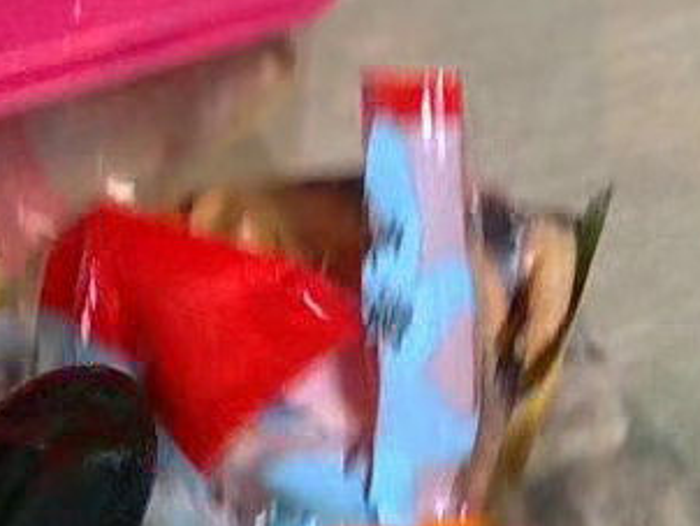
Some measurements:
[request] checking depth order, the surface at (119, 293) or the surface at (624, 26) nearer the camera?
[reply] The surface at (119, 293)
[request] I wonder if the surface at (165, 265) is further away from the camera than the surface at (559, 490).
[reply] No
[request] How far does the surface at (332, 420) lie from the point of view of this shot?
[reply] 112 millimeters
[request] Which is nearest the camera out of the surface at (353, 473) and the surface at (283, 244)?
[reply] The surface at (353, 473)
